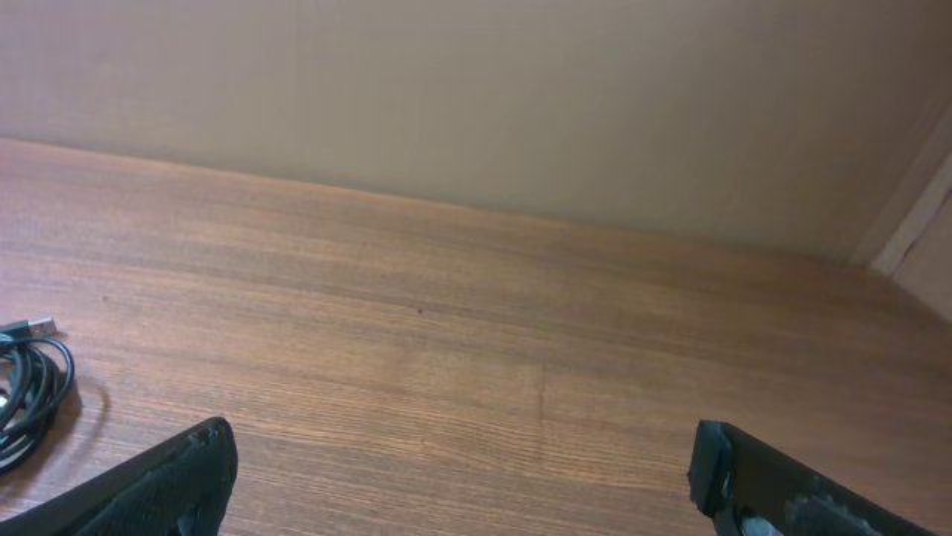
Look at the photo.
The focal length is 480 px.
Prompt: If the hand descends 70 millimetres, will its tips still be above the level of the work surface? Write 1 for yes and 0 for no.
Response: 1

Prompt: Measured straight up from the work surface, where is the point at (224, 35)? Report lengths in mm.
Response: around 158 millimetres

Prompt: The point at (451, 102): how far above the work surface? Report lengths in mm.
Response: around 121 millimetres

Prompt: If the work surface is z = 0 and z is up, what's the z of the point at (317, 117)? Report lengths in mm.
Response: around 80 millimetres

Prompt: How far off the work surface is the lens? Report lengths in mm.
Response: around 253 millimetres

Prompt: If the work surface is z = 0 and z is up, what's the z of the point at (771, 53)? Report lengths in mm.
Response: around 225 millimetres

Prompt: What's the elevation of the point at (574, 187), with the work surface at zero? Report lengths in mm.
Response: around 39 millimetres

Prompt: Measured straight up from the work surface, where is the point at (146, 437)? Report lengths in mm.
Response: around 0 millimetres

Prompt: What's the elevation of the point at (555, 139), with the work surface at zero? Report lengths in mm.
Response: around 96 millimetres

